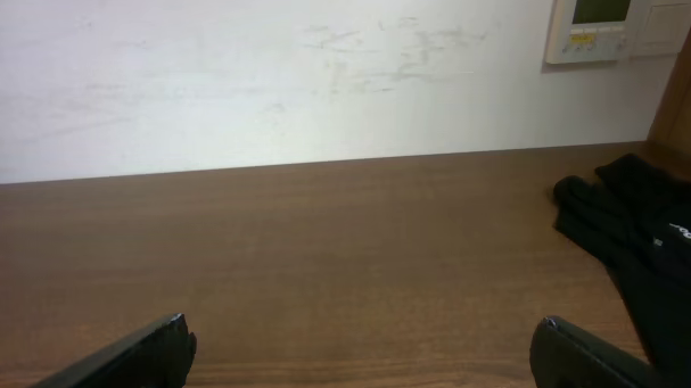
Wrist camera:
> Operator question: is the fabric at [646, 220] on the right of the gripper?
yep
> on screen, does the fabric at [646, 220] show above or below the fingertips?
The fabric at [646, 220] appears above the fingertips in the picture.
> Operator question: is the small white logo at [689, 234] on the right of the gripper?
yep
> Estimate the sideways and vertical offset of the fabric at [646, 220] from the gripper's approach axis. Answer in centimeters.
Aligning the claw with the fabric at [646, 220] in the gripper's own frame takes 31.5 centimeters to the right and 12.0 centimeters down.
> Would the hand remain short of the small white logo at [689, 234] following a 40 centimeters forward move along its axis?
nope
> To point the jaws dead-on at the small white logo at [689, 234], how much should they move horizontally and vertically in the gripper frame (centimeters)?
Go 33.0 centimeters to the right and 11.6 centimeters down.
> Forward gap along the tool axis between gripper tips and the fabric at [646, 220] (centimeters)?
Around 29.0 centimeters to go.
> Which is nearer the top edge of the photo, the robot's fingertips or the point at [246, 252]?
The point at [246, 252] is closer to the top edge than the robot's fingertips.
